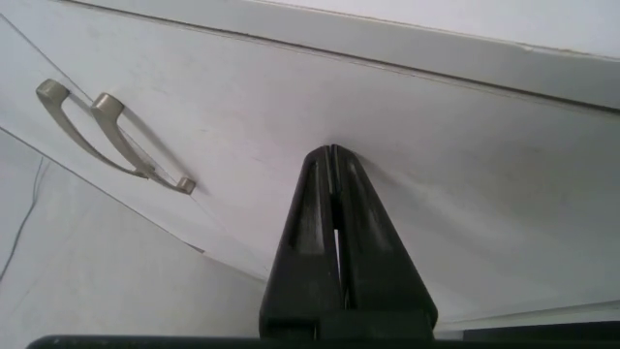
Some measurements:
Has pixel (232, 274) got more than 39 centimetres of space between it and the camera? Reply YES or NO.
YES.

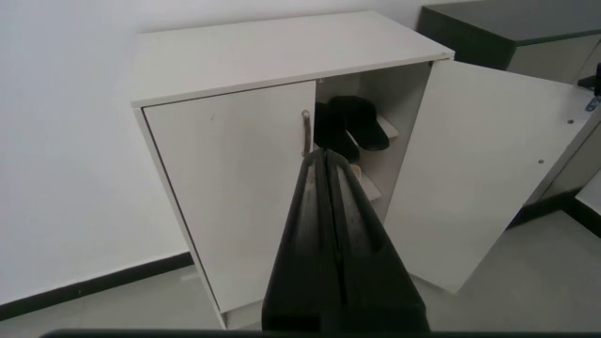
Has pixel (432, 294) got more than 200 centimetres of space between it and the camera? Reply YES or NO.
NO.

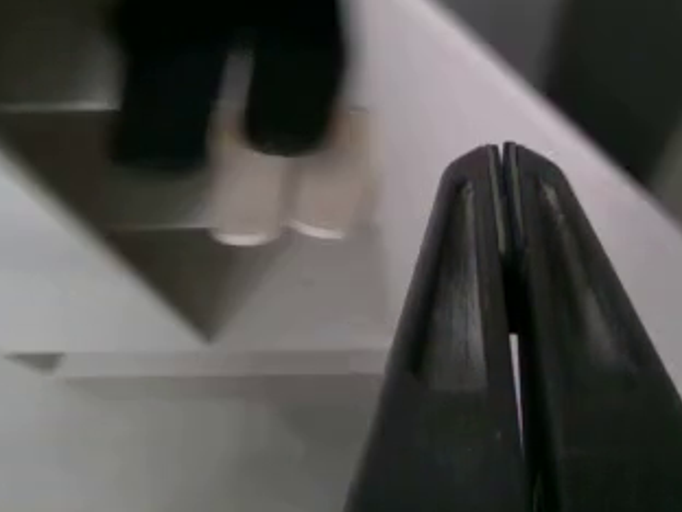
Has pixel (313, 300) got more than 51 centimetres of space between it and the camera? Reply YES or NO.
YES.

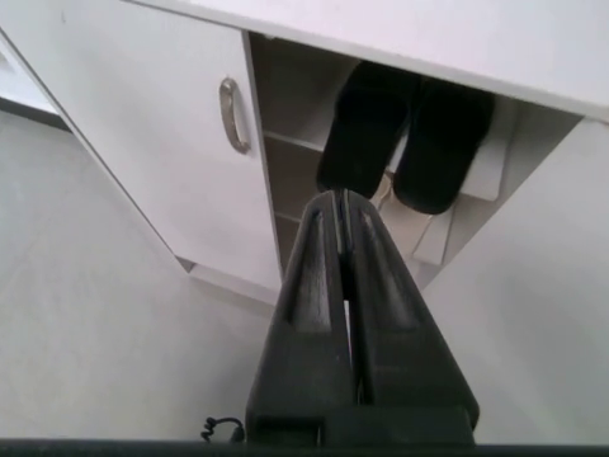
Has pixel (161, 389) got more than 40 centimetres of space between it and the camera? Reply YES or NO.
YES.

